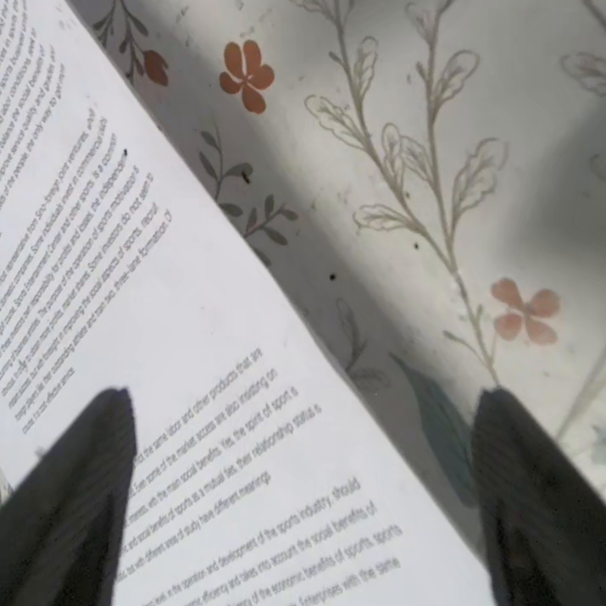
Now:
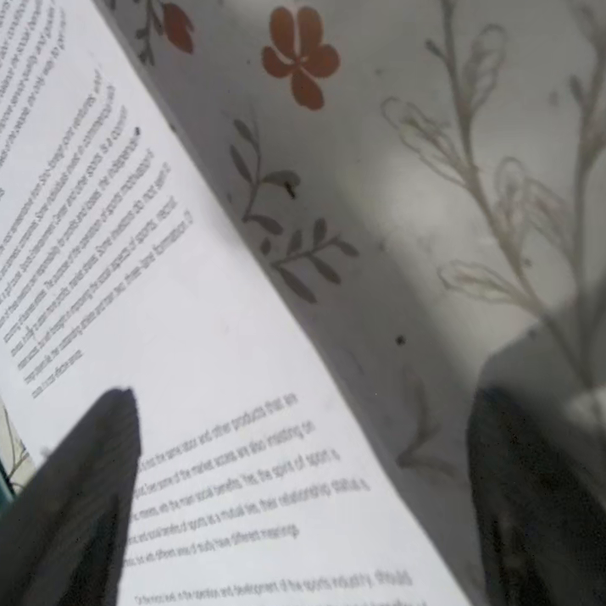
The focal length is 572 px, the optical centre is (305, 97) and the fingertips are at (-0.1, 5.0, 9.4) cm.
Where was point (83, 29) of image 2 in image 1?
[82, 77]
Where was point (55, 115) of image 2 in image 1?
[52, 155]
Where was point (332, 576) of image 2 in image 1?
[300, 510]
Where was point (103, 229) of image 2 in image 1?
[95, 246]
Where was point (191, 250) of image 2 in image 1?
[172, 244]
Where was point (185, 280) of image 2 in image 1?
[167, 272]
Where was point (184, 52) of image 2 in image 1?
[161, 86]
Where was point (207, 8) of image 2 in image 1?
[177, 50]
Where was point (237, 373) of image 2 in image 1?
[212, 343]
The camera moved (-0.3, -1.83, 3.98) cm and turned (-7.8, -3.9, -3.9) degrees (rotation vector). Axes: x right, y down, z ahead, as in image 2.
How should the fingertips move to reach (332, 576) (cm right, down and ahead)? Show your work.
In image 1: (300, 510)
Lens distortion: small
With the camera's turn undone = (300, 510) rotated by (7.8, 3.9, 3.9) degrees = (315, 402)
Disparity in y = 402 - 576 = -174 px
Pixels from centre = 402 - 97 = 305 px
Depth = (focal length * move down - pixels from centre * move ahead) / disparity = (572 * (-1.83) - 305 * 3.98) / (-174) = (-1046.76 - 1213.9) / (-174) = -2260.66 / (-174) = 13.0 cm
Right of the camera ≈ 0.6 cm
Down from the camera ≈ 10.2 cm
Offset = (right, down, depth) - fingertips = (0.6, 10.2, 13.0) - (-0.1, 5.0, 9.4) = (0.7, 5.2, 3.6) cm
Between the fingers? no
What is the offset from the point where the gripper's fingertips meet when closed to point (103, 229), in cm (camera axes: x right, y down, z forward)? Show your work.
In image 1: (95, 246)
Lens distortion: small
With the camera's turn undone = (95, 246) rotated by (7.8, 3.9, 3.9) degrees = (136, 150)
Disparity in y = 150 - 229 = -79 px
Pixels from centre = 150 - 97 = 53 px
Depth = (focal length * move down - pixels from centre * move ahead) / disparity = (572 * (-1.83) - 53 * 3.98) / (-79) = (-1046.76 - 210.94) / (-79) = -1257.7 / (-79) = 15.9 cm
Right of the camera ≈ -5.6 cm
Down from the camera ≈ 3.4 cm
Offset = (right, down, depth) - fingertips = (-5.6, 3.4, 15.9) - (-0.1, 5.0, 9.4) = (-5.5, -1.6, 6.5) cm
Between the fingers? no
